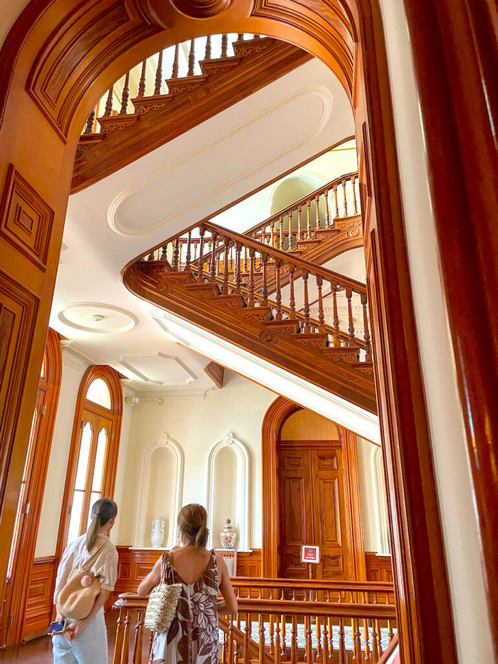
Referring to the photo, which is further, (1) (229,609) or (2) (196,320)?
(2) (196,320)

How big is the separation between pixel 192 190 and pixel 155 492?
21.0 feet

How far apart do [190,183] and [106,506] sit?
2.71 meters

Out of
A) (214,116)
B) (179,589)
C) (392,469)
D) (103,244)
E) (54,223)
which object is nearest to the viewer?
(392,469)

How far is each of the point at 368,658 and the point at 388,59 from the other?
4.43 meters

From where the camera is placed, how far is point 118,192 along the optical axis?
3938mm

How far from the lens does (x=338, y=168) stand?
10555 millimetres

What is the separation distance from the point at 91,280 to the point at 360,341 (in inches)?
119

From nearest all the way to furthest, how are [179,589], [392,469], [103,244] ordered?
1. [392,469]
2. [179,589]
3. [103,244]

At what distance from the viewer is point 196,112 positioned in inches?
134

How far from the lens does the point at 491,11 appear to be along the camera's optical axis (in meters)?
0.68

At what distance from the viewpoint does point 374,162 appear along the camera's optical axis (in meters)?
1.06

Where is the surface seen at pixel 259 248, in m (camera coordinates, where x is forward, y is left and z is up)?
(5.02, -0.12, 0.92)

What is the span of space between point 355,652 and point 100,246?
13.2ft

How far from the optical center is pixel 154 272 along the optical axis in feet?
16.9

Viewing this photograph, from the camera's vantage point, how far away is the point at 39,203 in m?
1.84

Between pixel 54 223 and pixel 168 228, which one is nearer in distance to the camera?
pixel 54 223

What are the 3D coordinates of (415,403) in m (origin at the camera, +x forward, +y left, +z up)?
(0.84, -0.31, -0.13)

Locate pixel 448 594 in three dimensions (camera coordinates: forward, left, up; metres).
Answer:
(0.72, -0.31, -0.41)

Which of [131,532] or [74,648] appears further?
[131,532]

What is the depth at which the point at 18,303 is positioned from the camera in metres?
1.65

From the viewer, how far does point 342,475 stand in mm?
8023

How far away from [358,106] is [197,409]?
7786 millimetres
